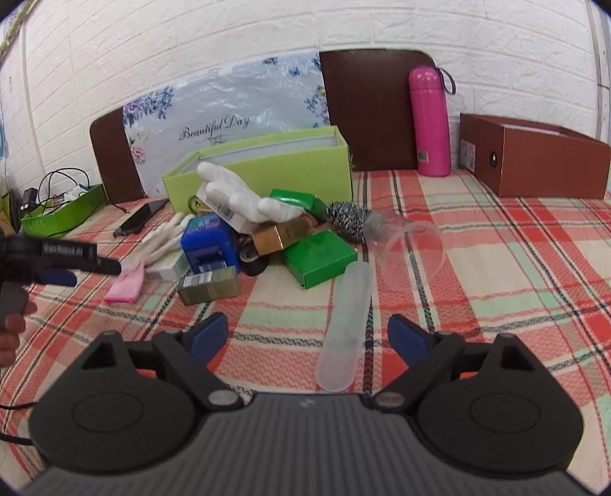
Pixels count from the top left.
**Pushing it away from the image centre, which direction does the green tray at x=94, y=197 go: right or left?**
left

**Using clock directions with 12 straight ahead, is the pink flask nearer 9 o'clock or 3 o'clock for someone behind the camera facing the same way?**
3 o'clock

